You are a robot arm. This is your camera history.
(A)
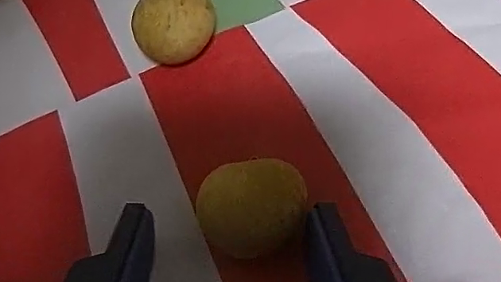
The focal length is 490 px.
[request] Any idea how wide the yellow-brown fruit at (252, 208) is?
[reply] Approx. 2.8 centimetres.
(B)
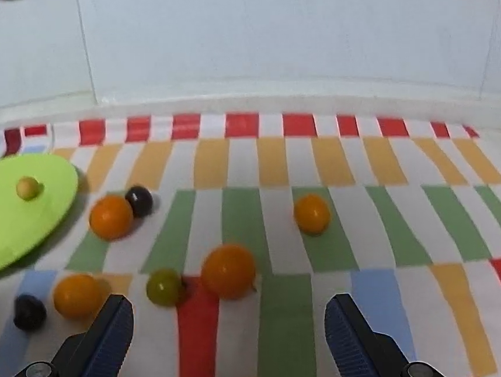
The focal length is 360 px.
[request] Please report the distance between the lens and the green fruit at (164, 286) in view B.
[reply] Approx. 24.4 centimetres.
